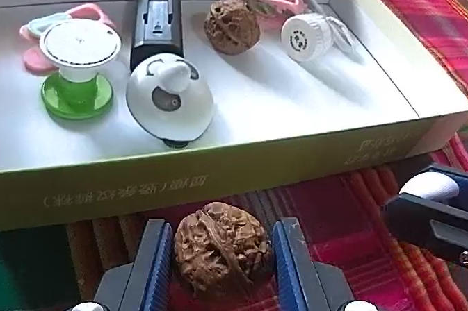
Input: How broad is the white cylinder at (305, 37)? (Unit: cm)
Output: 3.1 cm
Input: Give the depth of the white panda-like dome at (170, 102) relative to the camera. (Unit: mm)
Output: 176 mm
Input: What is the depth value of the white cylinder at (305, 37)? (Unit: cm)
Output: 24.0 cm
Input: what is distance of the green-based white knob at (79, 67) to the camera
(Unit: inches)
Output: 6.2 in
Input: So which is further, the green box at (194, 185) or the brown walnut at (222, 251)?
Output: the green box
